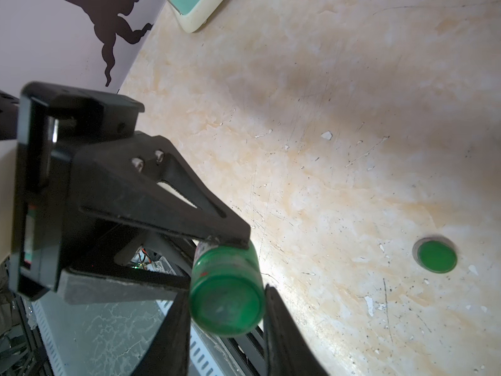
Query: Does the green lid at <436, 256> appear somewhere other than left of the photo's centre?
Result: yes
Query: If this photo were rotated 90 degrees counterclockwise, would the green jar at <225, 289> end up above or below the green lid at <436, 256>?
Result: below
